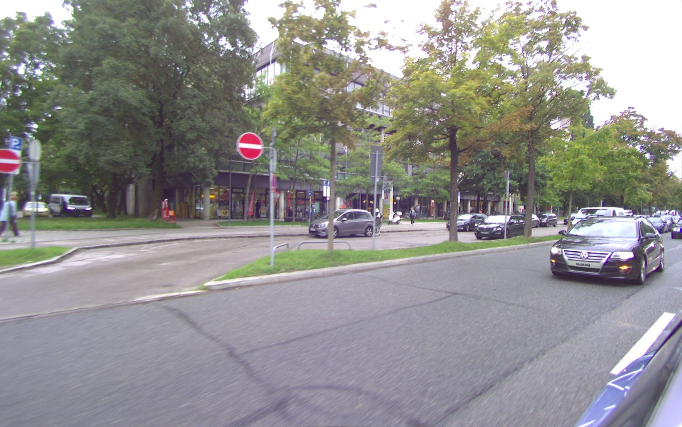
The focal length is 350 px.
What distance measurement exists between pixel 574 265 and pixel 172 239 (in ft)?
48.3

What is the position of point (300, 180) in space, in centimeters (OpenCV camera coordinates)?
(-323, -254, 3176)

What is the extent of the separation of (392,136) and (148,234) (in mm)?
12034

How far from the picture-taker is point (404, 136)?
1392 centimetres

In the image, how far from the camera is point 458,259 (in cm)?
1167

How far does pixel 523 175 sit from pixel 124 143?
40.4m

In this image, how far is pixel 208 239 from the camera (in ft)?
55.6

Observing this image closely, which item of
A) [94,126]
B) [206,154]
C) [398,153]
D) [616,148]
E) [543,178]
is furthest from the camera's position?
[543,178]

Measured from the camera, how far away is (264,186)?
114ft

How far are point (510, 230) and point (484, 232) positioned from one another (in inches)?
59.0

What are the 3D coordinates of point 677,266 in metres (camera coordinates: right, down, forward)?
(9.81, 1.58, 10.15)

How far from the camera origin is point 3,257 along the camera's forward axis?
8.84 m

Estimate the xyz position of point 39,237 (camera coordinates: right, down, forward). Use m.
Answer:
(-11.33, 1.03, 13.44)

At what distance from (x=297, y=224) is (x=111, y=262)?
55.5 feet

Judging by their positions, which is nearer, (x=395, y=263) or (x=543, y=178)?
(x=395, y=263)

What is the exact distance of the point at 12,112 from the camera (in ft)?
69.9

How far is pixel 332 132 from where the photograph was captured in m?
9.52

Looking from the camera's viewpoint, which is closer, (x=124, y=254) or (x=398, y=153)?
(x=124, y=254)

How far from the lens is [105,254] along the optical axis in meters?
10.9

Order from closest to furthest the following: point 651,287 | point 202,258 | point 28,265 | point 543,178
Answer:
point 651,287 < point 28,265 < point 202,258 < point 543,178

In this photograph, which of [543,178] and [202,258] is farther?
[543,178]

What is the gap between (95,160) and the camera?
57.4 feet

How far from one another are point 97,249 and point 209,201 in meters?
19.8
